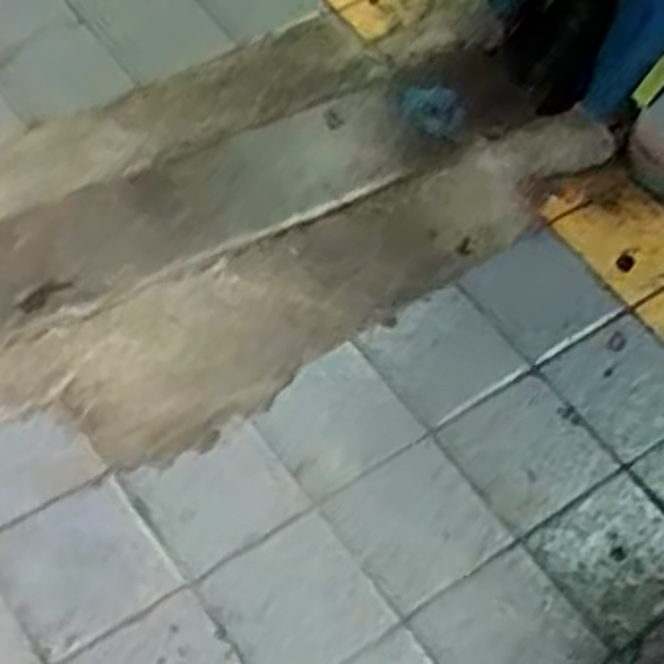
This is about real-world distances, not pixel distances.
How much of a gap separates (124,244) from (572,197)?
1.785 feet

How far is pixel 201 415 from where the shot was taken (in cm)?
131.8

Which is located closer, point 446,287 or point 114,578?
point 114,578

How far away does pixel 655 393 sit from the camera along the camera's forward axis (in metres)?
1.344

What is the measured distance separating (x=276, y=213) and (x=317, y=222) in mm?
60

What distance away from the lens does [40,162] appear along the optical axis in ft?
4.918

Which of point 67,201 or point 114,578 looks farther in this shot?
point 67,201

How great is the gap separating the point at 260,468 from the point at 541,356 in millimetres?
353

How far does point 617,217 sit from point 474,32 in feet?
0.974

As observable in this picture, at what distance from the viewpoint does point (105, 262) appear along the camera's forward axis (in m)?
1.400

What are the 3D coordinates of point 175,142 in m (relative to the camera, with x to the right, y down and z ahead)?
(-0.210, -0.255, 1.630)

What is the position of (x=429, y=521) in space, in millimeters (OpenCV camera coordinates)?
(102, 198, 1255)

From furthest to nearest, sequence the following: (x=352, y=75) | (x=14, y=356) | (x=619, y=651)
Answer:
1. (x=352, y=75)
2. (x=14, y=356)
3. (x=619, y=651)

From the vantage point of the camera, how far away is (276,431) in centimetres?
130.8

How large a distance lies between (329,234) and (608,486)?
45.4 cm

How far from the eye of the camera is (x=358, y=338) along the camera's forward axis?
4.530 feet

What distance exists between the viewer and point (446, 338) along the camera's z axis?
138.4 cm

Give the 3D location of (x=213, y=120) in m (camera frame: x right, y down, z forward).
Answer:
(-0.161, -0.287, 1.644)

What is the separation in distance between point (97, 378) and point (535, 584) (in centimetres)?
52.3

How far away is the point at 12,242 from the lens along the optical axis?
135.9 cm

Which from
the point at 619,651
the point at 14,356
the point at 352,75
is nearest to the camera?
the point at 619,651

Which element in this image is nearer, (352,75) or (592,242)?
(592,242)

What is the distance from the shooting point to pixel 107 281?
4.555 feet
